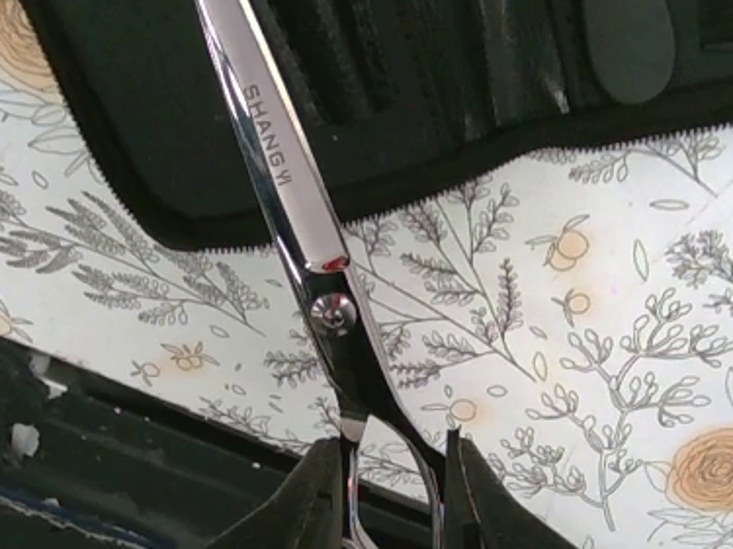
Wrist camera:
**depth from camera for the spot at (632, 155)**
0.216 m

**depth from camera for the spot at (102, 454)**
0.289 m

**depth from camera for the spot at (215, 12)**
0.113 m

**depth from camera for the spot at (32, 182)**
0.239 m

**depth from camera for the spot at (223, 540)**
0.090 m

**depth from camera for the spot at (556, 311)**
0.241 m

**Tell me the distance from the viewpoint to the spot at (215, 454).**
0.283 m

